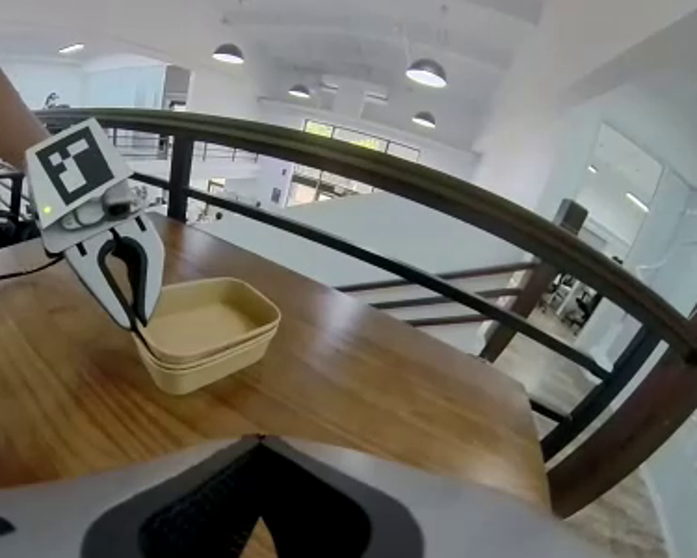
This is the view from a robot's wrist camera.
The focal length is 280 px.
The point at column 177, row 153 is it farther from camera than the point at column 508, row 382? Reply YES or NO. Answer: YES
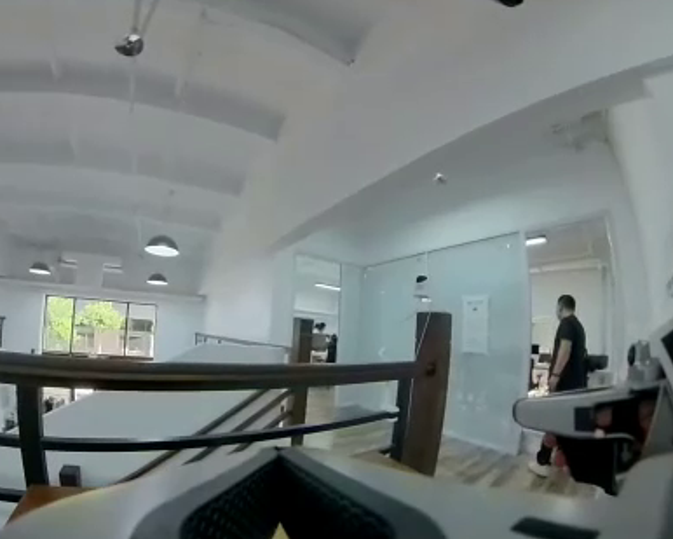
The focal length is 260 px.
The point at column 142, row 297 is it farther from camera than the point at column 265, row 281? Reply YES or NO. Answer: YES
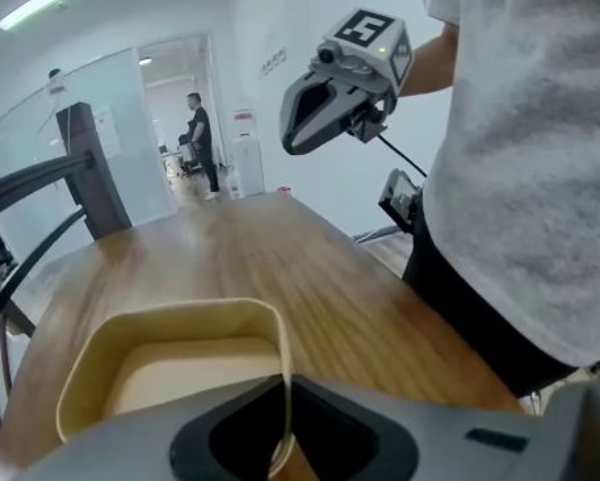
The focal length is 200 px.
The point at column 386, row 317 is it farther from camera than the point at column 293, row 344? Reply YES or NO. Answer: YES
